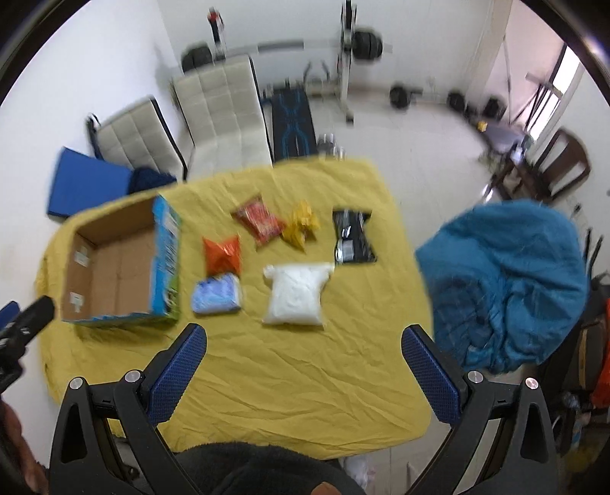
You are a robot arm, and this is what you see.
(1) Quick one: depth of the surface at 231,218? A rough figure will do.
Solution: ~53 cm
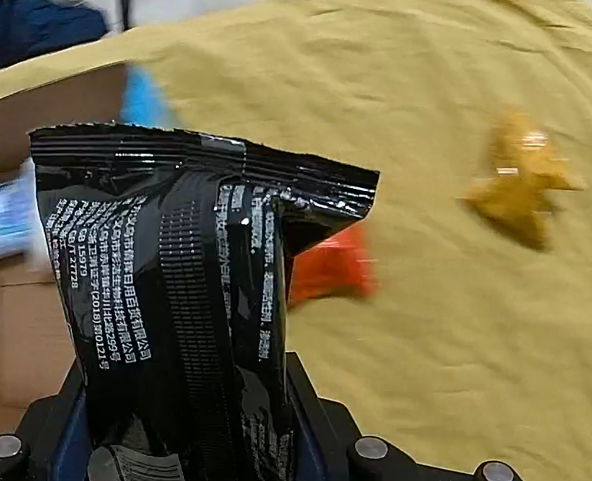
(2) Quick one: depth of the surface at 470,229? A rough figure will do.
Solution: ~33 cm
